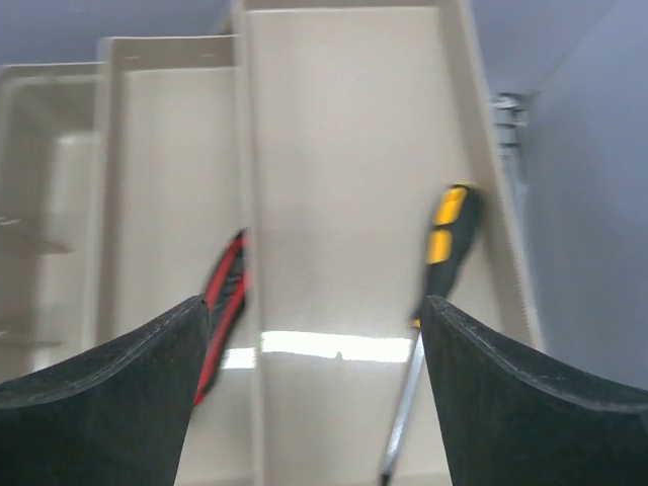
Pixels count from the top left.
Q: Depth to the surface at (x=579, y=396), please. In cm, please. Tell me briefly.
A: Roughly 6.6 cm.
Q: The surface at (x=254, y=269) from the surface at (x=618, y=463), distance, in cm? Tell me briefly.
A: About 22.2 cm, straight-line.
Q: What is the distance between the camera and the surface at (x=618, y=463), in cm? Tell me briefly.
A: 5.5 cm.
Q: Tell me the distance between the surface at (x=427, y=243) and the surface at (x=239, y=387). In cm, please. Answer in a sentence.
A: My estimate is 17.7 cm.
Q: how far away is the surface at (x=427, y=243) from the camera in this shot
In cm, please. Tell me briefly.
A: About 30.6 cm from the camera.
